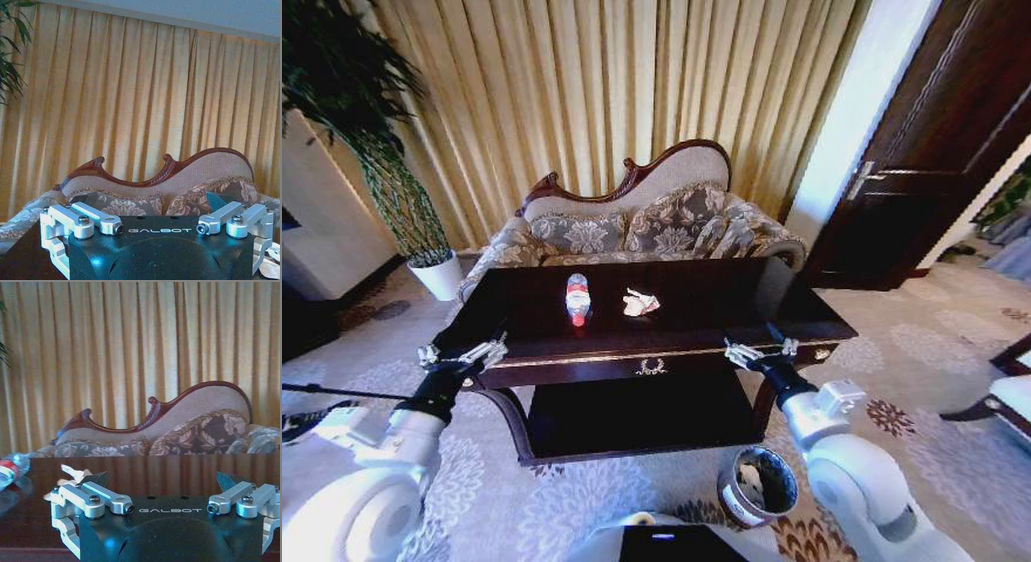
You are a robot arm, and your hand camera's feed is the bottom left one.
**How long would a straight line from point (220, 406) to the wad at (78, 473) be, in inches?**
58.9 in

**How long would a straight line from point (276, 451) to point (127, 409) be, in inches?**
65.7 in

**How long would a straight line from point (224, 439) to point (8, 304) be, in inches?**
99.4 in

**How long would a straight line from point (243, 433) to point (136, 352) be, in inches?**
53.8 in

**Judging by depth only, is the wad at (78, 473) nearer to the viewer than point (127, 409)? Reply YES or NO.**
YES

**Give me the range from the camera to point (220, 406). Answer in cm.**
174.6 cm

